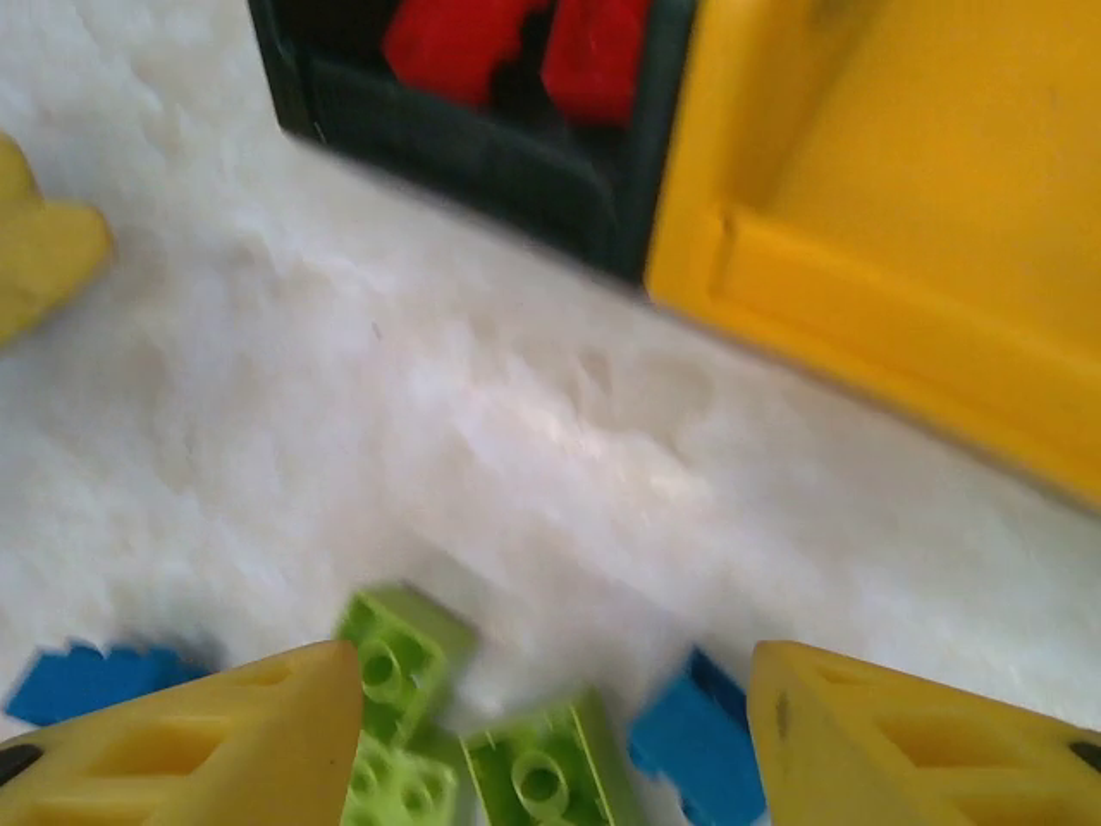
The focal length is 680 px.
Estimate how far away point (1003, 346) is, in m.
0.12
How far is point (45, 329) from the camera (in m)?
0.26
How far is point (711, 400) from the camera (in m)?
0.18
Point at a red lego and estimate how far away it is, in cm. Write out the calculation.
Location: (444, 47)
Edges: (384, 54), (518, 54)
Span in the image = 518 - 384 = 134 px
Real span ≈ 4.0 cm
Distance = focal length * real span / span in the image = 680 * 4.0 / 134 = 20.3 cm
